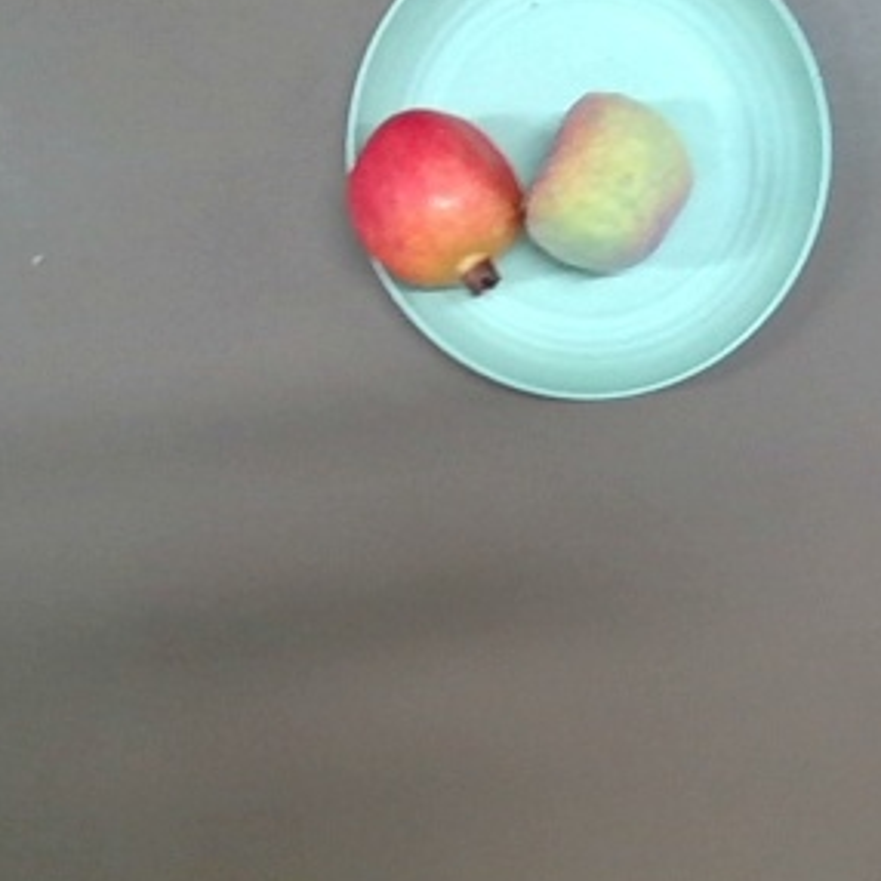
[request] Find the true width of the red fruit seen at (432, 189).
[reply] Best guess: 3.0 in.
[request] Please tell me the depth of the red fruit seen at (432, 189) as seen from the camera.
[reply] About 19.8 in from the camera.
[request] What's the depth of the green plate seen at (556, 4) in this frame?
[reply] Looks like 21.8 in.
